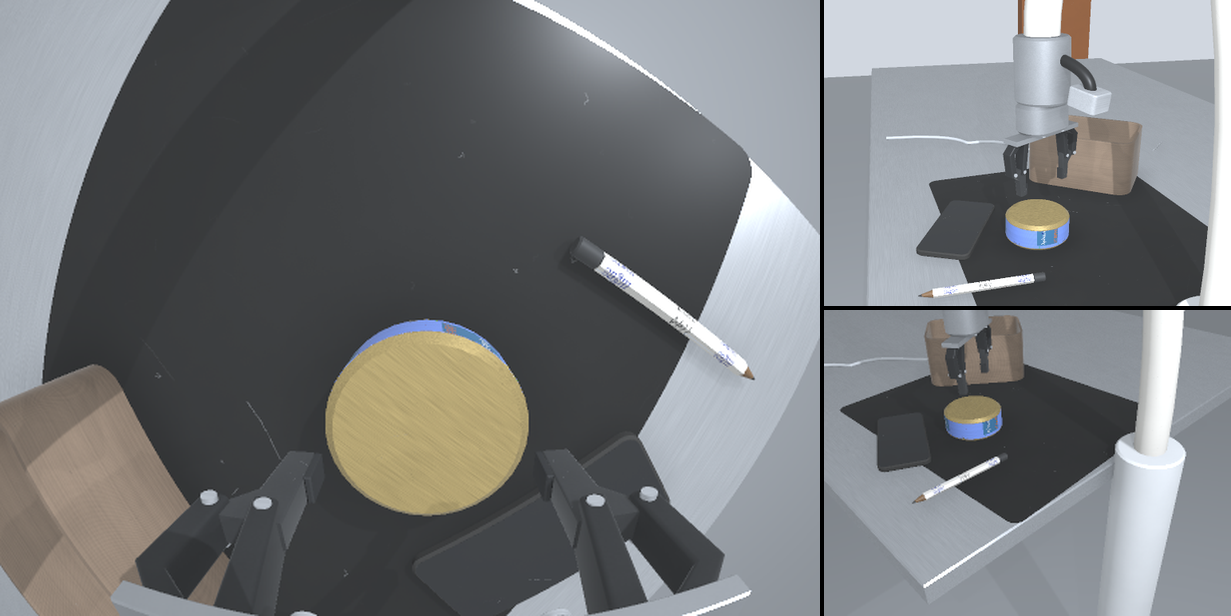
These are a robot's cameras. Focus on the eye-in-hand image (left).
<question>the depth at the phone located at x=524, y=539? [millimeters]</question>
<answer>about 198 millimetres</answer>
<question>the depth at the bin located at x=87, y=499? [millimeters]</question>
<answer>about 146 millimetres</answer>
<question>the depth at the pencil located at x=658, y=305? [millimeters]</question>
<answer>about 177 millimetres</answer>
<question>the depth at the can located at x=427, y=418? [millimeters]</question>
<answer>about 162 millimetres</answer>
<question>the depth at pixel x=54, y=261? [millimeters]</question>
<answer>about 198 millimetres</answer>
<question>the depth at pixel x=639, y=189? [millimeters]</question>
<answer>about 179 millimetres</answer>
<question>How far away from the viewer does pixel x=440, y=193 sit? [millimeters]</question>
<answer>about 184 millimetres</answer>
